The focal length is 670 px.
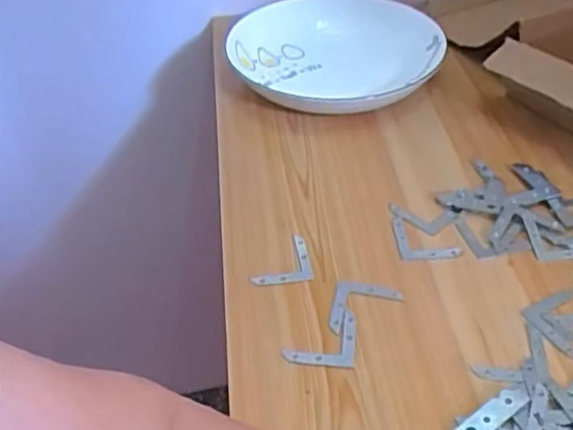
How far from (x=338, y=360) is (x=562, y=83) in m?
0.319

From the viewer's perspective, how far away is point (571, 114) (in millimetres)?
531

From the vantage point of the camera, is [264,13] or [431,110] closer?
[431,110]

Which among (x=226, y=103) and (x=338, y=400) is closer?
(x=338, y=400)

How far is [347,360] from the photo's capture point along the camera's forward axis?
399 mm

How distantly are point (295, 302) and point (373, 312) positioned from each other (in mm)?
50

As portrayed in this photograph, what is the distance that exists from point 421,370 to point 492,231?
141mm

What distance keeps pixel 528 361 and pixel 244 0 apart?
0.617m

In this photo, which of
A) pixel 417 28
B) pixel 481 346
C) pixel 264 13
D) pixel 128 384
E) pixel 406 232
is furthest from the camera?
pixel 264 13

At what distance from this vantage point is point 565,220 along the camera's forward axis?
499 mm

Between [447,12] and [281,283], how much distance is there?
1.724 feet

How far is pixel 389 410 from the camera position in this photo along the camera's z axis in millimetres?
375

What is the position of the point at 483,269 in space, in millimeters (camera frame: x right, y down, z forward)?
(132, 37, 457)

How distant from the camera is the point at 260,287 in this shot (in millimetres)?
444

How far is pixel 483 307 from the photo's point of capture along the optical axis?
429mm

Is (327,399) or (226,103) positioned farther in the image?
(226,103)

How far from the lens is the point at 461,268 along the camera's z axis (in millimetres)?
459

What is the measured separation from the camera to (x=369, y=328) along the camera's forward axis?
0.419 metres

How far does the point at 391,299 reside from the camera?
17.20 inches

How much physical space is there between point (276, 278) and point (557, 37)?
413 millimetres

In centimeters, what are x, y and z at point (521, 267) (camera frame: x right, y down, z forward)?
(15.9, 3.6, 46.1)

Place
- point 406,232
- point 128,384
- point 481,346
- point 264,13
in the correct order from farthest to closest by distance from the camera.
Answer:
point 264,13, point 406,232, point 481,346, point 128,384

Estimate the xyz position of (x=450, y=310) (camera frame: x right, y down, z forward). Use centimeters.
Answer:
(10.3, 6.0, 42.6)
